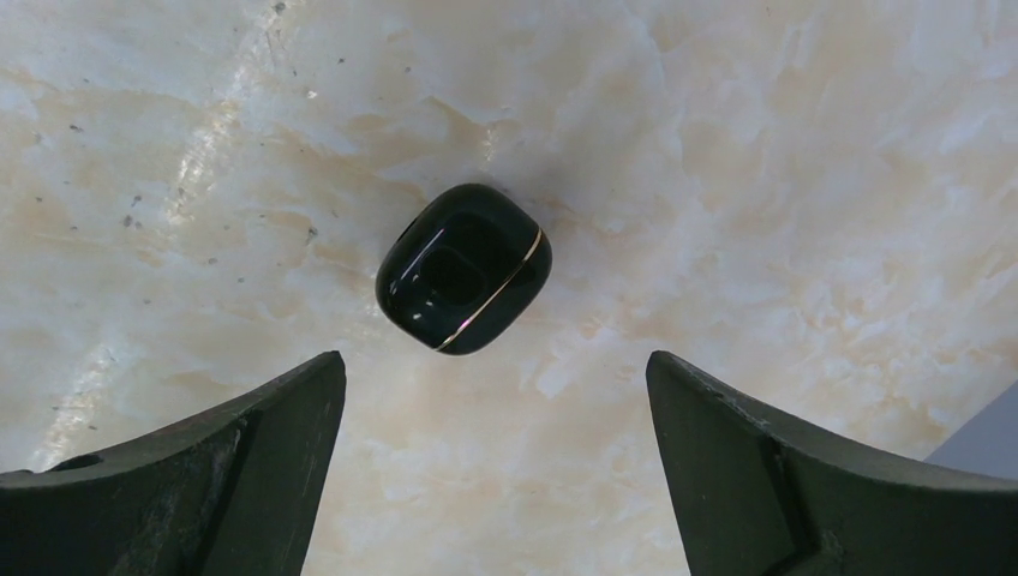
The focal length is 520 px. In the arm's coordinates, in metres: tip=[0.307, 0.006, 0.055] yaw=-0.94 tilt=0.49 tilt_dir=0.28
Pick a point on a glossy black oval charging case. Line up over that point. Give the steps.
Glossy black oval charging case: at (465, 269)
Spot straight below the gripper: (486, 333)
Error right in the picture: about -0.006 m
Error up in the picture: about 0.023 m
Picture right, in the arm's axes = (cos(yaw), sin(yaw)) = (cos(-0.94), sin(-0.94)) = (0.590, -0.808)
Picture up, in the arm's axes = (-sin(yaw), cos(yaw)) = (0.808, 0.590)
Move = error right * picture right + error up * picture up = -0.006 * (0.590, -0.808) + 0.023 * (0.808, 0.590) = (0.015, 0.018) m
Goal = tip + move = (0.307, 0.006) + (0.015, 0.018) = (0.322, 0.024) m
Distance to move = sqrt(0.015^2 + 0.018^2) = 0.023 m
Lined up to begin with (within 0.02 m)? 0.023 >= 0.02, so no
